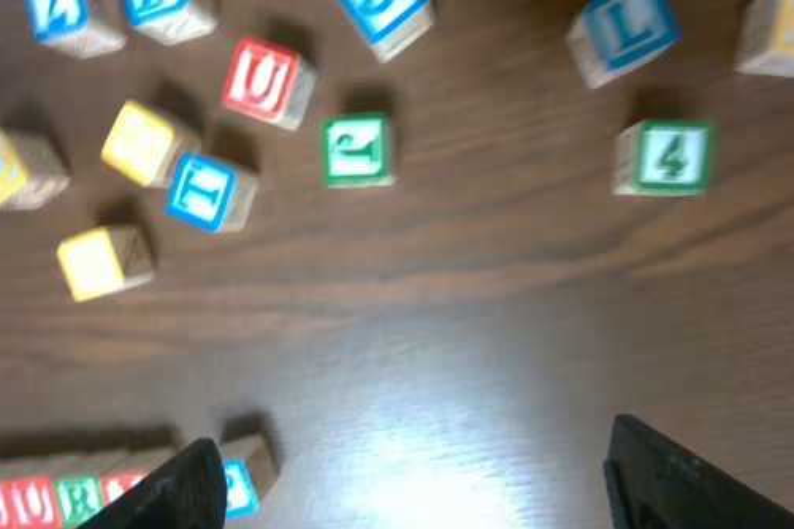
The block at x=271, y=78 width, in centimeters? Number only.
4.0
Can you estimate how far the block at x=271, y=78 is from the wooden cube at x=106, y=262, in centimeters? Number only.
12.7
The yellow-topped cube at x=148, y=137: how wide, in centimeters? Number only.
3.3
